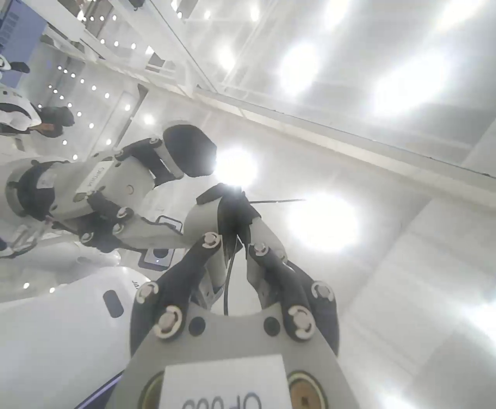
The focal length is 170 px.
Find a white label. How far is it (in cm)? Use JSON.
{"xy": [241, 382], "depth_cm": 4.7}
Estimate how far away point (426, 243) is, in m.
3.47
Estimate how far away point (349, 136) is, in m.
3.73
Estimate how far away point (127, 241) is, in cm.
13.2
